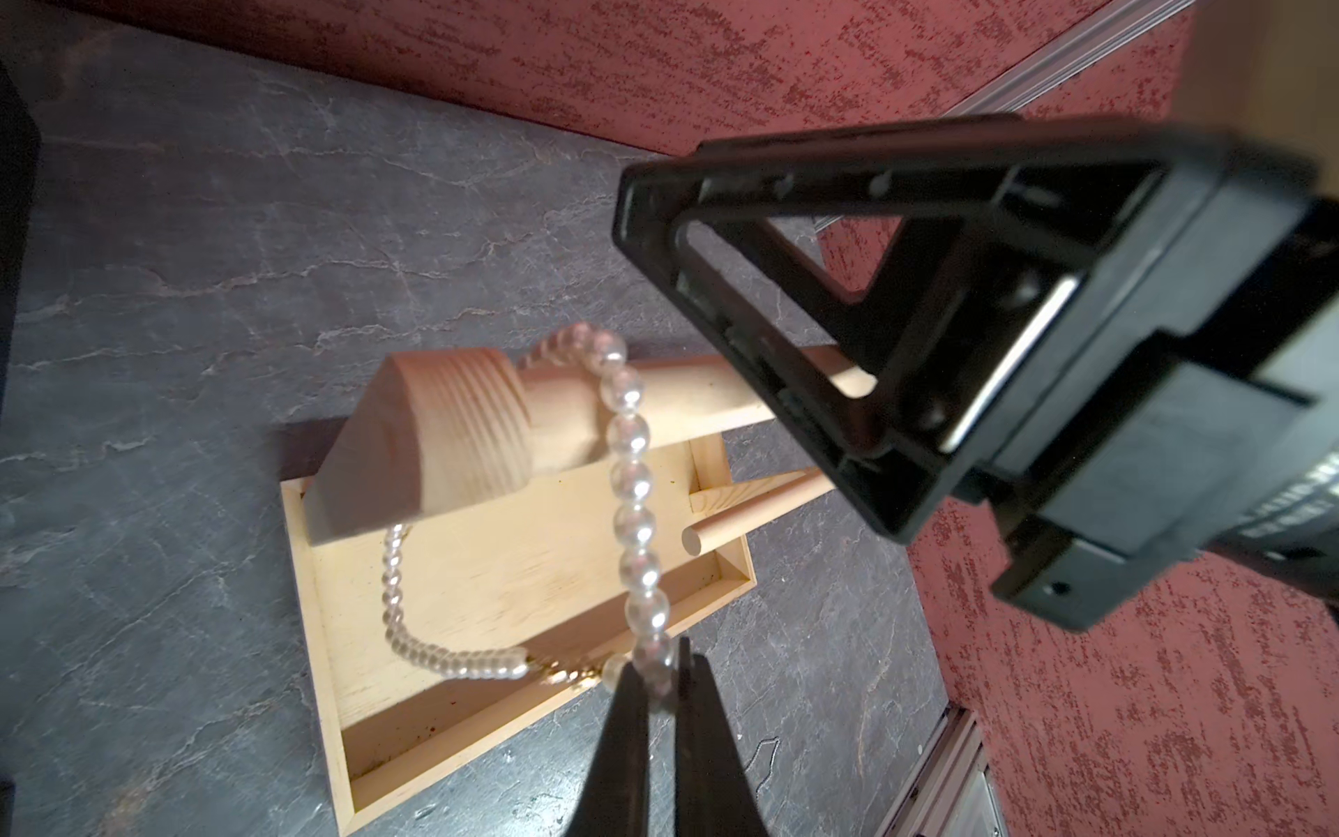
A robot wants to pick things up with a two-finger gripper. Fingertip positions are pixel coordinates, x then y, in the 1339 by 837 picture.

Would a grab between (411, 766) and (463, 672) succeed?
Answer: No

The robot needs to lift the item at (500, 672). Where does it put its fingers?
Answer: [[469, 697], [478, 619]]

